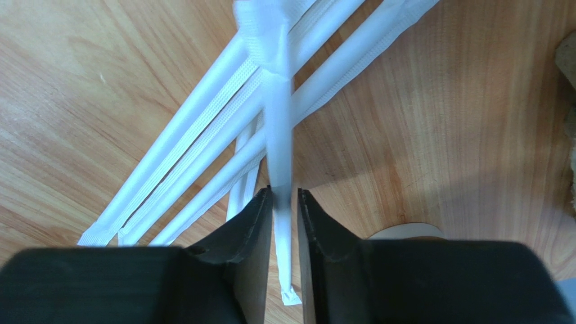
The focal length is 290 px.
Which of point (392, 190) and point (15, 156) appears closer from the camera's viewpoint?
point (15, 156)

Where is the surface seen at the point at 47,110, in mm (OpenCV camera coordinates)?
(-93, -20, 113)

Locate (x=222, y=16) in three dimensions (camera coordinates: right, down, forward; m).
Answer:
(-0.020, -0.047, 0.095)

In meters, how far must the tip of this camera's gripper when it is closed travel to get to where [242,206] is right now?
0.02

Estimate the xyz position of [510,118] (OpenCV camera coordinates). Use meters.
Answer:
(0.106, -0.020, 0.135)

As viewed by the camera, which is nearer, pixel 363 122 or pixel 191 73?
pixel 191 73

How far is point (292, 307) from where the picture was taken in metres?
0.27

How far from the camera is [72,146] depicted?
126 millimetres

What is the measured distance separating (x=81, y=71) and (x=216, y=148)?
55 millimetres

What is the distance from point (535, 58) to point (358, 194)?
0.10m

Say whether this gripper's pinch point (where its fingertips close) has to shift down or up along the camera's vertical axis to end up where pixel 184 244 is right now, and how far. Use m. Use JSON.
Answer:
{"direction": "down", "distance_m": 0.036}

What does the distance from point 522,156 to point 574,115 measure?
1.12 inches

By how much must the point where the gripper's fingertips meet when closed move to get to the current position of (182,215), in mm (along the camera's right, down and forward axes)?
(-54, 12, 5)

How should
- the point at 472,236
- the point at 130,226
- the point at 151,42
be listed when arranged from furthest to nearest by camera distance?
the point at 472,236
the point at 130,226
the point at 151,42

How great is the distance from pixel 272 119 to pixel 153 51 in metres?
0.05

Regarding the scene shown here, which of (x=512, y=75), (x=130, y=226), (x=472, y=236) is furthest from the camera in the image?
(x=472, y=236)

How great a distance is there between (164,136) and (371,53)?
0.09m

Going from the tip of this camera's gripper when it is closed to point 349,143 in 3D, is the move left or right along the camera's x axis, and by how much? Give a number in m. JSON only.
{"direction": "right", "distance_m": 0.032}

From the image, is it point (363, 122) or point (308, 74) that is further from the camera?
point (363, 122)

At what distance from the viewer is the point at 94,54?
0.10m

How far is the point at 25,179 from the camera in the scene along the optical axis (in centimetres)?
13.6

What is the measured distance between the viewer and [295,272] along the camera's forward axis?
0.22 meters

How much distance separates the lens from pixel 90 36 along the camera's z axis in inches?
3.76

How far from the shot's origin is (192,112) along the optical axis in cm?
11.1

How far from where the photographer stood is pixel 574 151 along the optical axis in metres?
0.15

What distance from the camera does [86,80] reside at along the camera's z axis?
106mm

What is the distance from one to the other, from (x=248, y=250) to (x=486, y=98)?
12.3 centimetres
